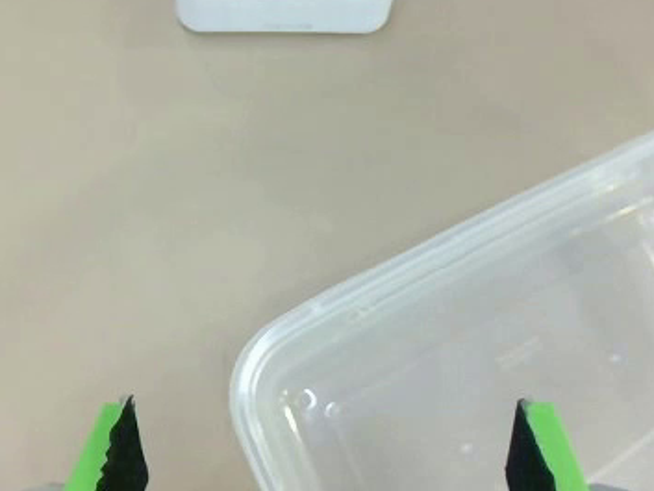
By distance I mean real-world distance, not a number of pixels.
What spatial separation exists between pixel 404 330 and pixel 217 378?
0.356ft

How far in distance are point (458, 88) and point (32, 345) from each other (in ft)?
1.002

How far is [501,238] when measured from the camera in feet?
0.986

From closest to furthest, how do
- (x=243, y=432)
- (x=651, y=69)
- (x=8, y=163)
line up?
(x=243, y=432), (x=8, y=163), (x=651, y=69)

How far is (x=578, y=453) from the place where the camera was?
1.244 ft

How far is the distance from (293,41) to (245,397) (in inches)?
9.63

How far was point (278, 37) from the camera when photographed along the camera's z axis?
416 millimetres

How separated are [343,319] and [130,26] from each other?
0.812 feet

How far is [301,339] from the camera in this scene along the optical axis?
27.8 cm

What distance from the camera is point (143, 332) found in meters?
0.366

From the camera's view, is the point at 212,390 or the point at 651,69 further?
the point at 651,69

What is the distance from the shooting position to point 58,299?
36.4cm

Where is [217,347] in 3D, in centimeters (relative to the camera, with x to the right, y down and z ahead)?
(-6.0, 5.7, 36.9)

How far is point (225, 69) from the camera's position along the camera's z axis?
0.406 meters

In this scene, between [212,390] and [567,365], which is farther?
[567,365]

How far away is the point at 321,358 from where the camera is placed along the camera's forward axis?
1.219 ft

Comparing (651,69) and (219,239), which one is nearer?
(219,239)

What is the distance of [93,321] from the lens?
0.364m

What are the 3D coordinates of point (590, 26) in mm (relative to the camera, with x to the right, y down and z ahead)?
(193, -157, 448)

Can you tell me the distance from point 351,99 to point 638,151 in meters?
0.178

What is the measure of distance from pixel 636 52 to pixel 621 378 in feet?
0.770

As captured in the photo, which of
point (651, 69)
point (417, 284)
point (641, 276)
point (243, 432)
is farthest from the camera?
point (651, 69)

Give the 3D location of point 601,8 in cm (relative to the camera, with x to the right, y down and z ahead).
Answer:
(20.6, -17.4, 45.3)
